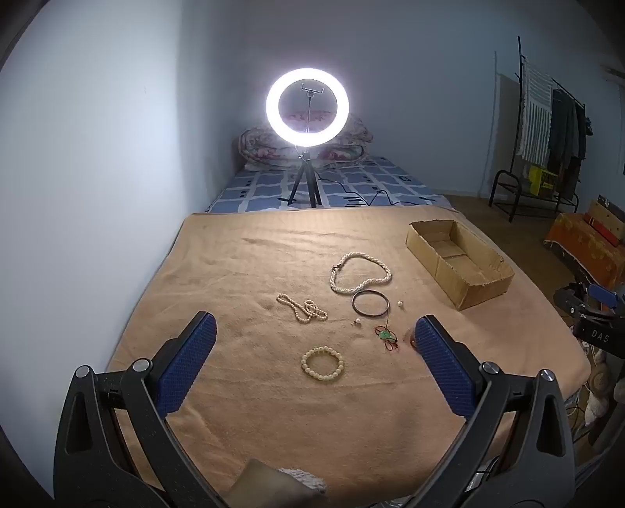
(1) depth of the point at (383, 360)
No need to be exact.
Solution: roughly 33 centimetres
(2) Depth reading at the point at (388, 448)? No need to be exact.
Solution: roughly 21 centimetres
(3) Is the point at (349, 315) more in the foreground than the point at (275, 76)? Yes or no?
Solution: yes
